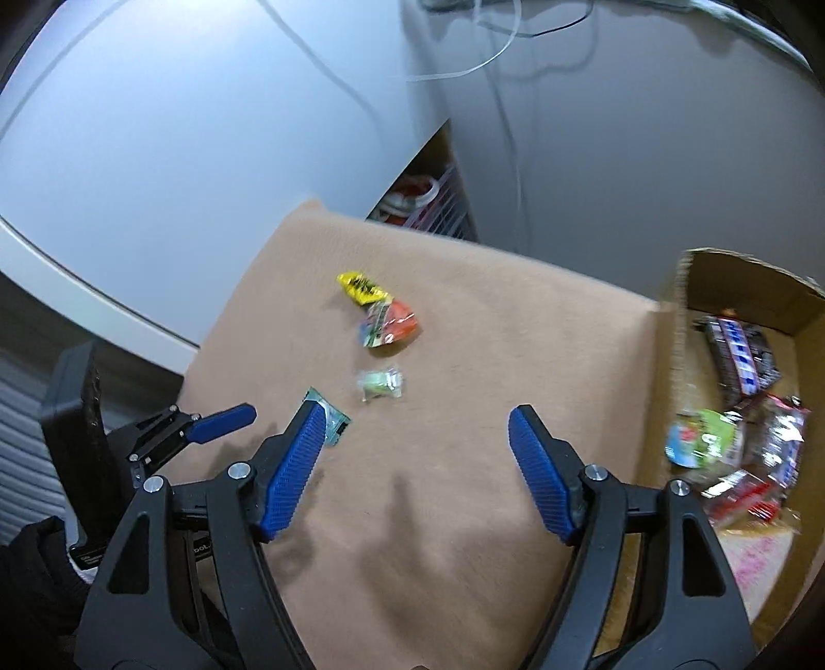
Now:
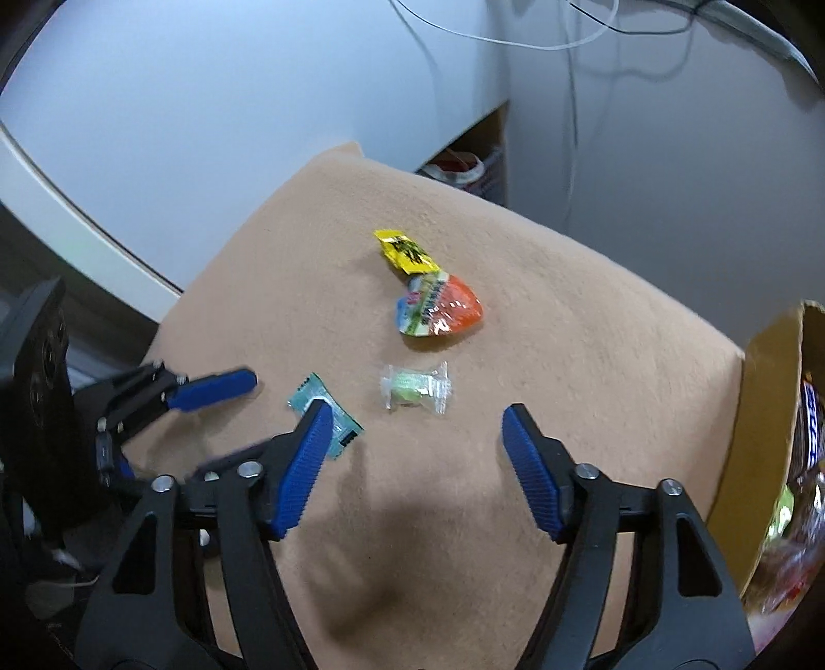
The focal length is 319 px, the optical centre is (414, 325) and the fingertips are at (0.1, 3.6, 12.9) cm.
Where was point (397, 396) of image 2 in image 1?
[369, 391]
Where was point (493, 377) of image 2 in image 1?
[433, 366]
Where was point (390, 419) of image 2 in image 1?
[367, 409]
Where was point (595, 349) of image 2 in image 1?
[510, 331]
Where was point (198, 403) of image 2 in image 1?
[211, 436]
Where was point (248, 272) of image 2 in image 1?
[249, 323]
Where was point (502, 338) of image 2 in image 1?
[437, 337]
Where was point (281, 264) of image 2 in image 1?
[274, 313]
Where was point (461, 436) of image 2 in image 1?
[415, 413]
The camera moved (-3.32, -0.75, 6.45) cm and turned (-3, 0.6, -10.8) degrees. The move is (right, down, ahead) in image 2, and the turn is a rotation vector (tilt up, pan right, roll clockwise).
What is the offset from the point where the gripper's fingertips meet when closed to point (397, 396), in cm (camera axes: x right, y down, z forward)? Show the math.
Match in image 1: (369, 391)
Lens distortion: small
Corrected for the turn = (369, 391) rotated by (3, -0.6, 10.8) degrees = (356, 364)
Parallax in x = 356 - 397 = -41 px
Pixels from centre = 356 - 414 = -58 px
Depth = (focal length * move right - pixels from centre * move ahead) / parallax = (319 * (-3.32) - (-58) * 6.45) / (-41) = (-1059.08 - (-374.1)) / (-41) = -684.98 / (-41) = 16.7 cm
Right of the camera = (x - centre x) * depth / focal length = (397 - 414) * 16.7 / 319 = -0.9 cm
Down from the camera = (y - centre y) * depth / focal length = (396 - 325) * 16.7 / 319 = 3.7 cm
Offset = (right, down, depth) - fingertips = (-0.9, 3.7, 16.7) - (0.1, 3.6, 12.9) = (-1.0, 0.1, 3.8) cm
Between the fingers? no
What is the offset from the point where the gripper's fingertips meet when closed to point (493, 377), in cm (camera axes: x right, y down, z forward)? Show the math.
Match in image 1: (433, 366)
Lens distortion: small
Corrected for the turn = (433, 366) rotated by (3, -0.6, 10.8) degrees = (423, 352)
Parallax in x = 423 - 493 = -70 px
Pixels from centre = 423 - 414 = 9 px
Depth = (focal length * move right - pixels from centre * move ahead) / parallax = (319 * (-3.32) - 9 * 6.45) / (-70) = (-1059.08 - 58.05) / (-70) = -1117.13 / (-70) = 16.0 cm
Right of the camera ~ 4.1 cm
Down from the camera ~ 2.7 cm
Offset = (right, down, depth) - fingertips = (4.1, 2.7, 16.0) - (0.1, 3.6, 12.9) = (4.0, -0.9, 3.1) cm
Between the fingers? no
